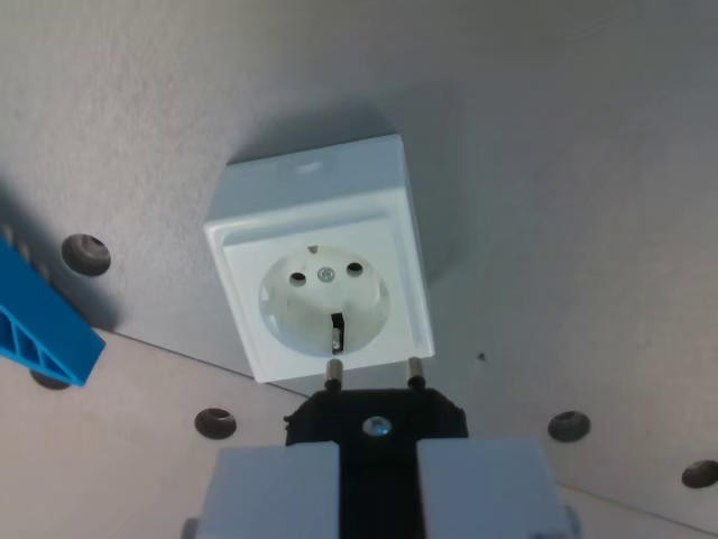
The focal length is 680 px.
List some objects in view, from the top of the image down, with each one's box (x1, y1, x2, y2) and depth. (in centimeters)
white power socket: [204, 135, 434, 382], 21.6 cm
blue plastic part: [0, 239, 105, 386], 23.8 cm

